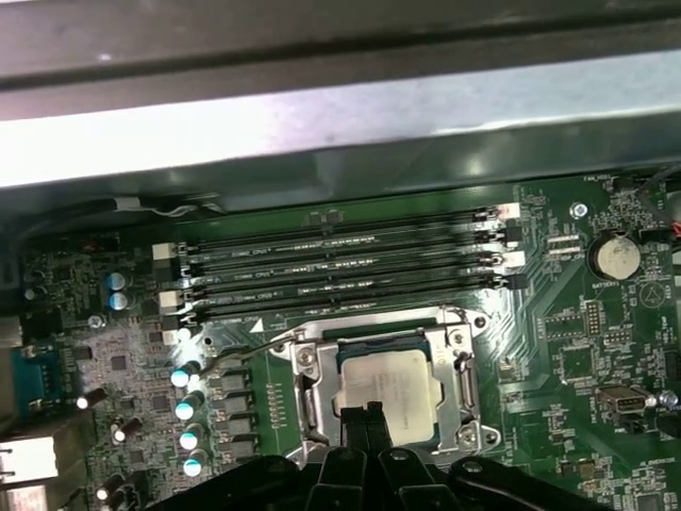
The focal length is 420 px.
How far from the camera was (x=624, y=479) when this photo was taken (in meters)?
0.202

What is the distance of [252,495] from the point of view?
92mm

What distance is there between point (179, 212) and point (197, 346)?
0.063 meters

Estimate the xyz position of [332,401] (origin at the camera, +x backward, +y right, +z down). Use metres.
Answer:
(-0.190, -0.003, 0.064)

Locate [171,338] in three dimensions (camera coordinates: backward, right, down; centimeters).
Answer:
(-19.1, -7.6, 3.5)

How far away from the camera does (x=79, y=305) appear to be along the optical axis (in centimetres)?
19.3

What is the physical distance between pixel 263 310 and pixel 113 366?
7.4 centimetres

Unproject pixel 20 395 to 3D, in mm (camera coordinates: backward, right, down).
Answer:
(-182, -138, 59)

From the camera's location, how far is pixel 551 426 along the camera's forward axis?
200mm

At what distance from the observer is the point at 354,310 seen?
19.5cm

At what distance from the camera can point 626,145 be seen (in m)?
0.141

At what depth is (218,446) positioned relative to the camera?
0.196 m

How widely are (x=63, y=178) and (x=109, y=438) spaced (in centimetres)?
19.2

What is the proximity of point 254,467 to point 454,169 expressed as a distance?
4.65 inches

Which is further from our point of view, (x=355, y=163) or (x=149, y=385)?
(x=149, y=385)

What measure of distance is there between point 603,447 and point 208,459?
189 mm

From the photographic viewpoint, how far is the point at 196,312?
0.189m

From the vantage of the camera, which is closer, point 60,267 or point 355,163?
point 355,163

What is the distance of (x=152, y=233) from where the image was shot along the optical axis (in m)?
0.192

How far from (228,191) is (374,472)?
110mm

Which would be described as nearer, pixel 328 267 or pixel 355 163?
pixel 355 163
